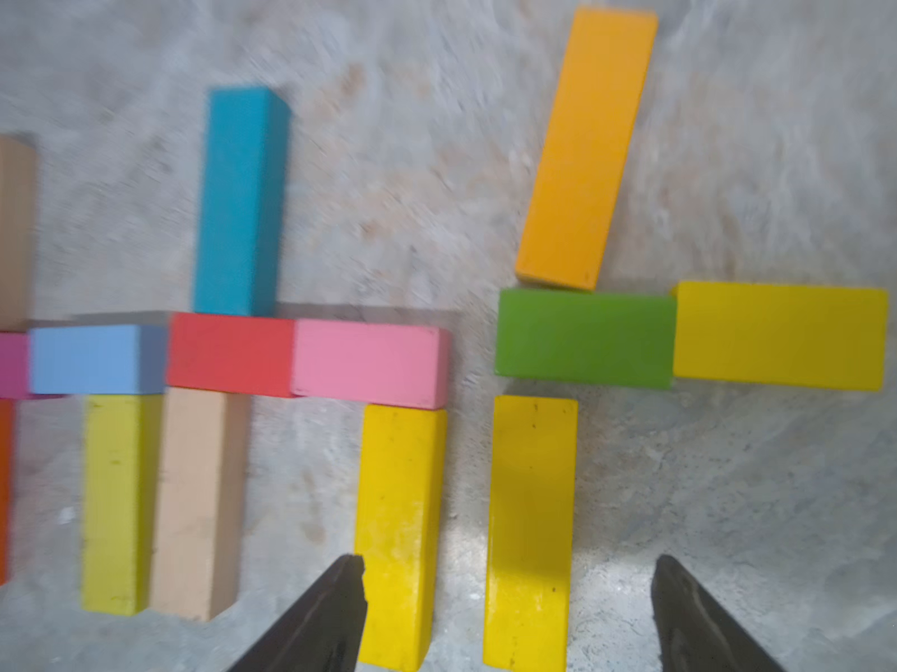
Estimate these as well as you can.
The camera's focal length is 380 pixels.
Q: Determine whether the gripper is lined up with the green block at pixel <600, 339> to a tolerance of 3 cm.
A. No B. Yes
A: A
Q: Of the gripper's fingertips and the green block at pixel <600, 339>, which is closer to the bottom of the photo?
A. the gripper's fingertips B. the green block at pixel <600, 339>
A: A
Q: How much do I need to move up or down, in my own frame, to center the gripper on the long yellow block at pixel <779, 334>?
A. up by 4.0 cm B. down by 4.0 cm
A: A
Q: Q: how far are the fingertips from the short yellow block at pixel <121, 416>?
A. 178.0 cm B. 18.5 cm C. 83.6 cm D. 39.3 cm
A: B
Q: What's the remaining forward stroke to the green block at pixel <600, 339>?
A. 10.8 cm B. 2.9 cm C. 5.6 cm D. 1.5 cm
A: C
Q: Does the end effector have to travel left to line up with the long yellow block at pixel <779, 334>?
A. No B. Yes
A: A
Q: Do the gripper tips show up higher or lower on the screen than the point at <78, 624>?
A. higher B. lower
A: A
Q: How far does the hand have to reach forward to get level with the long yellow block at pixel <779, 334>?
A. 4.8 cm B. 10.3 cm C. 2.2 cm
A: A
